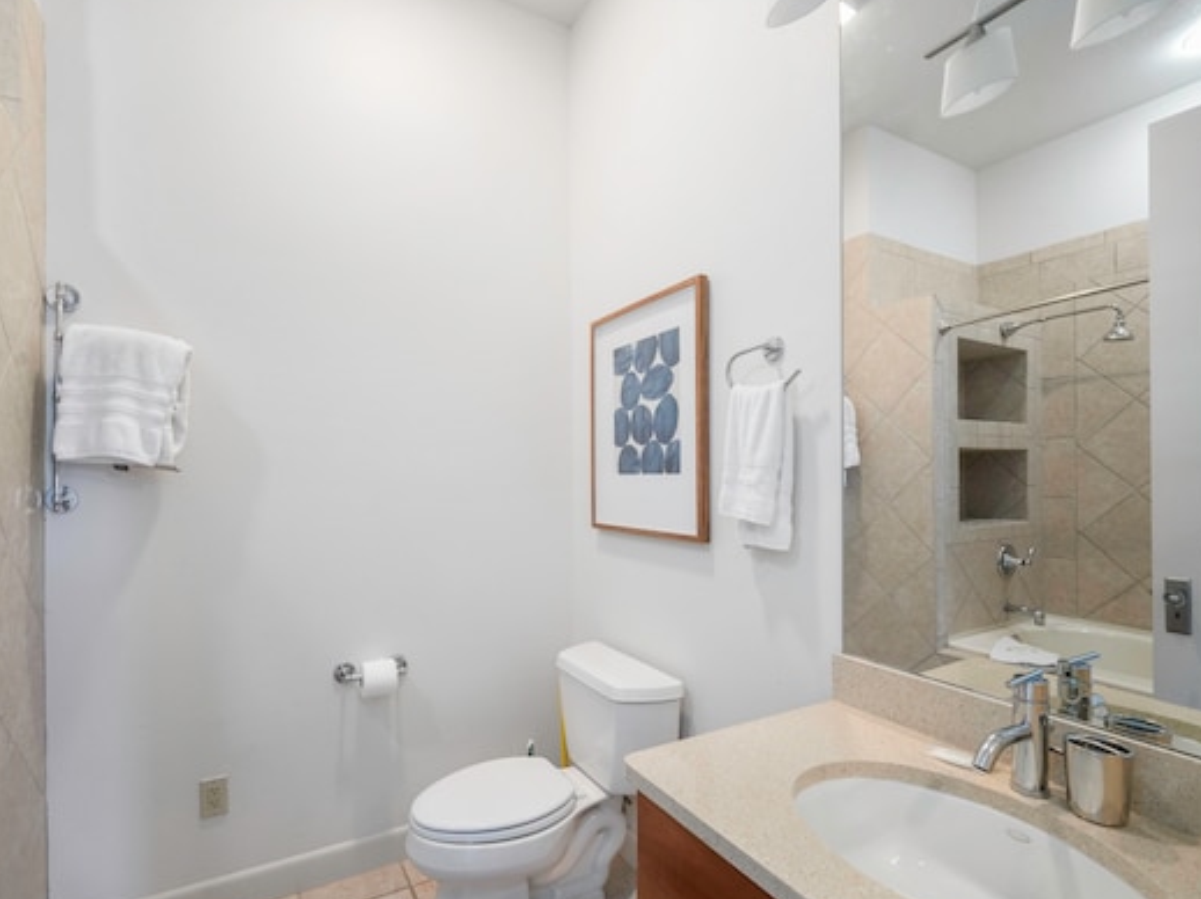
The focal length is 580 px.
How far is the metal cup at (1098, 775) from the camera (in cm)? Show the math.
Opposite edges: (1099, 737), (1099, 825)
True size ≈ 11.8 cm
Size in the image = 825 - 737 = 88 px
Depth = focal length * true size / size in the image = 580 * 11.8 / 88 = 77.8 cm
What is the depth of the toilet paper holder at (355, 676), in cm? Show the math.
Opposite edges: (332, 674), (408, 665)
True size ≈ 23.3 cm
Size in the image = sqrt((408 - 332)^2 + (674 - 665)^2) = 77 px
Depth = focal length * true size / size in the image = 580 * 23.3 / 77 = 175.5 cm
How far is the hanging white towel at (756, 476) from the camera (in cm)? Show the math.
Opposite edges: (763, 382), (757, 548)
True size ≈ 37.1 cm
Size in the image = sqrt((763 - 757)^2 + (548 - 382)^2) = 166 px
Depth = focal length * true size / size in the image = 580 * 37.1 / 166 = 129.6 cm
